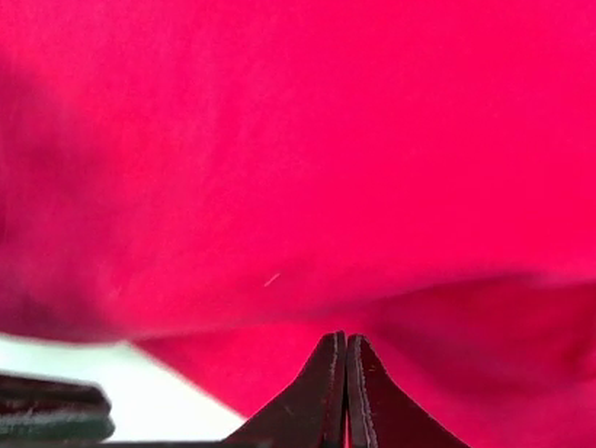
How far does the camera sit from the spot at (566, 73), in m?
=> ~0.128 m.
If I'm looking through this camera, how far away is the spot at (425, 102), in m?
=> ~0.142 m.
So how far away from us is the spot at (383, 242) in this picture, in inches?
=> ~5.7 in.
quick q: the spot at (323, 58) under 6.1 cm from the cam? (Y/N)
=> N.
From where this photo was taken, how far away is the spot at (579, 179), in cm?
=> ~13.1 cm.
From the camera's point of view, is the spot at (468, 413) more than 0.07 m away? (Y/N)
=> Y.
